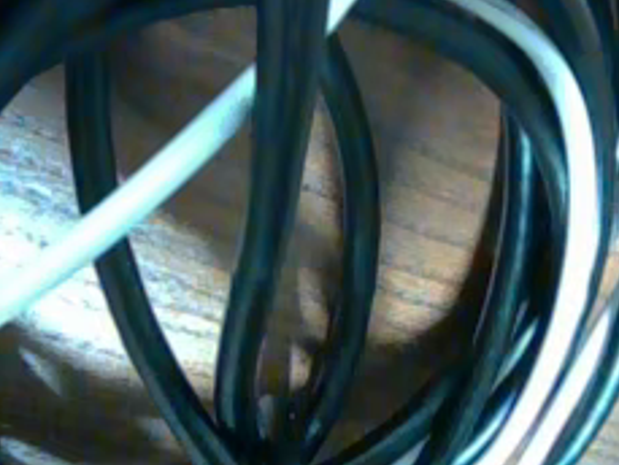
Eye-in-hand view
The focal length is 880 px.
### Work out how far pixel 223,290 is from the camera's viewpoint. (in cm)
Depth: 11.8 cm.

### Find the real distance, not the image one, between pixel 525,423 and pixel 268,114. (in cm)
About 7.0 cm apart.

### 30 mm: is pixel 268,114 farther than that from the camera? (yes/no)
yes

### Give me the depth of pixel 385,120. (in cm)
It's about 11.4 cm away.

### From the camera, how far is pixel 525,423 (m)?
0.127 m or so.

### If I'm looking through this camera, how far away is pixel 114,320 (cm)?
10.6 cm or so.

